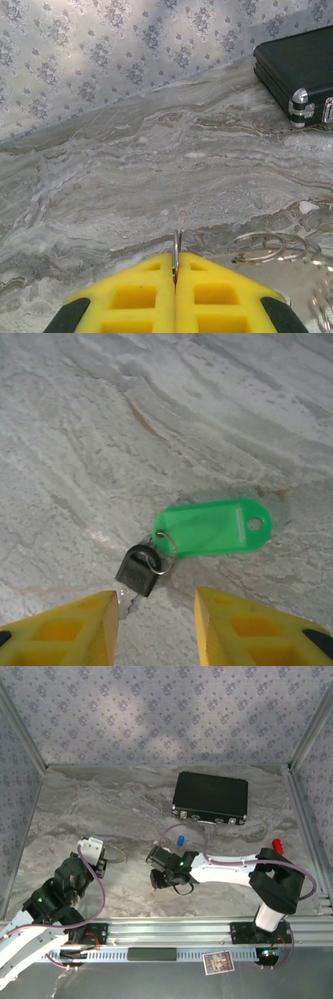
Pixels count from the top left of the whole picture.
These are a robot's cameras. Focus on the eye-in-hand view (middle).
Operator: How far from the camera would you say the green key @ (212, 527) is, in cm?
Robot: About 11.2 centimetres from the camera.
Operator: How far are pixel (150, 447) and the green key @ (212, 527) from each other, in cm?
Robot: I get 4.2 centimetres.
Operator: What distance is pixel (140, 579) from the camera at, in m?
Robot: 0.122 metres.
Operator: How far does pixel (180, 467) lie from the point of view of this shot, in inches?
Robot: I'd estimate 4.5 inches.
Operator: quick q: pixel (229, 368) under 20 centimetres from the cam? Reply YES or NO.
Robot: YES.
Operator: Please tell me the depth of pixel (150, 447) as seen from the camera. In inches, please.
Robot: The depth is 4.6 inches.
